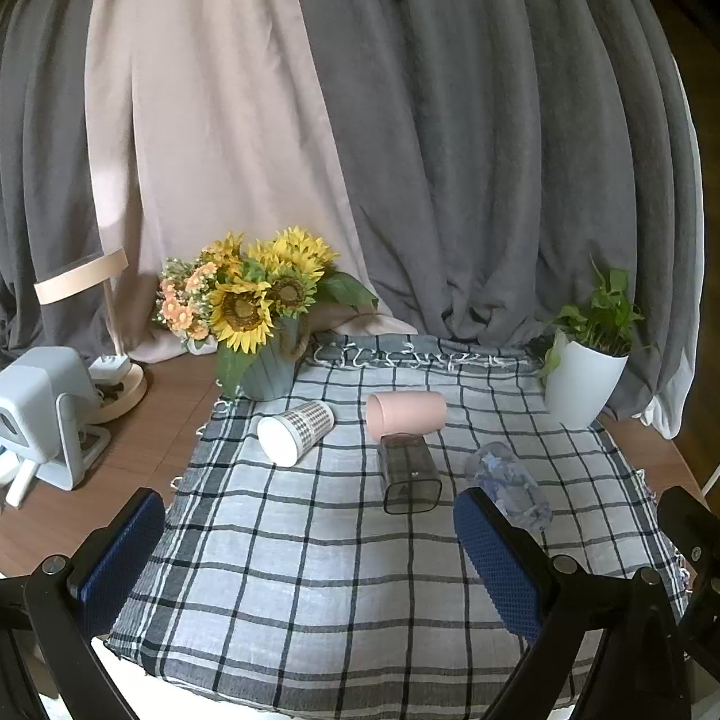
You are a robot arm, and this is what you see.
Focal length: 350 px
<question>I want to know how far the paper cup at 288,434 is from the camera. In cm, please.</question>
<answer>44.2</answer>
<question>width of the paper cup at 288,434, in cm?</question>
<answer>5.9</answer>
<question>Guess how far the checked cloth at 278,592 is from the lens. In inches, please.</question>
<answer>12.8</answer>
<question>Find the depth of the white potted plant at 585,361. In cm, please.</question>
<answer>40.6</answer>
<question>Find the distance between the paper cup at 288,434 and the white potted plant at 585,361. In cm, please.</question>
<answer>44.9</answer>
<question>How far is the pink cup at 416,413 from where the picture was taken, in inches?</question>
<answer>18.4</answer>
